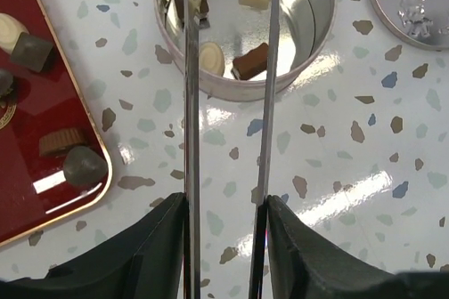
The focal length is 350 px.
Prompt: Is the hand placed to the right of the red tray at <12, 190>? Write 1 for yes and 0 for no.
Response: 1

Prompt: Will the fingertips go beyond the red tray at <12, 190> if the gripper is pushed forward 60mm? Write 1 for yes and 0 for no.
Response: 0

